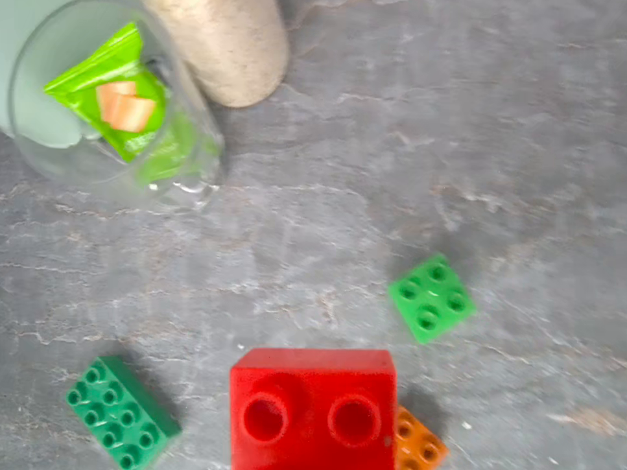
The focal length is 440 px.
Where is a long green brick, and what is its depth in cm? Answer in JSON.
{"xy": [111, 400], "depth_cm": 25.4}
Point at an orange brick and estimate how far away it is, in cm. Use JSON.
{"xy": [423, 451], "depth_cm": 22.6}
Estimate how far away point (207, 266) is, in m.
0.274
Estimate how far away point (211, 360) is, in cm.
26.7
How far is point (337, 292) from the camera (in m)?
0.260
